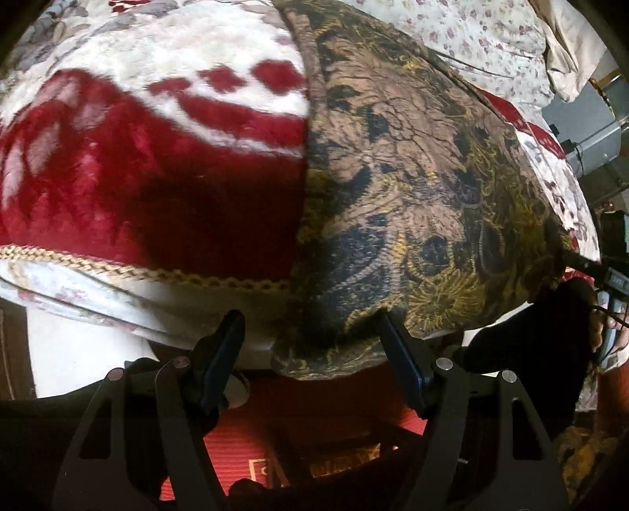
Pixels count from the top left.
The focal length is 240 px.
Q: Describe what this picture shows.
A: A black gripper is held in front of a bed covered with a plush blanket and a dark patterned cloth, with a red floor covering below and another gripper device at the right edge.
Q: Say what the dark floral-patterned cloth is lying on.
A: a red-and-white blanket
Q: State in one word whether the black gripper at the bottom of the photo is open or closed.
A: Open
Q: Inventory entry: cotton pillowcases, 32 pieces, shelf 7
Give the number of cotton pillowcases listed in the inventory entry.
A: The entry lists 32 pieces.
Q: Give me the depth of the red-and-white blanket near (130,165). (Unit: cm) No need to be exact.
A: 9 cm
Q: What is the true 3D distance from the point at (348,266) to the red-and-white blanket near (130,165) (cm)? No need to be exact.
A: 12 cm
